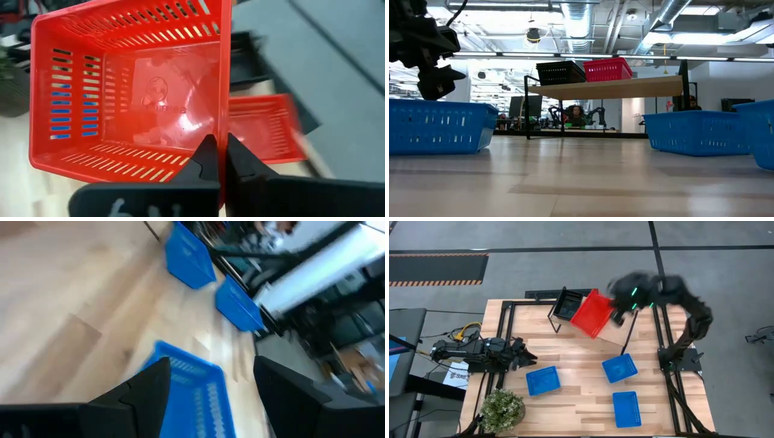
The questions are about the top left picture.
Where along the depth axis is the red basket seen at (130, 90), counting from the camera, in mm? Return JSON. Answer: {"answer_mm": 208}
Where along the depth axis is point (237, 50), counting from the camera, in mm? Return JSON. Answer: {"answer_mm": 427}
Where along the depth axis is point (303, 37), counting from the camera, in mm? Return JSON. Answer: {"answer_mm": 1725}
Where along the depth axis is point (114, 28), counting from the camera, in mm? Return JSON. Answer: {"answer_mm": 171}
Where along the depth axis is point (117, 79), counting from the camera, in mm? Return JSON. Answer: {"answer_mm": 214}
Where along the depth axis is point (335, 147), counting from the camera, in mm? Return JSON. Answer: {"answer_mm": 1313}
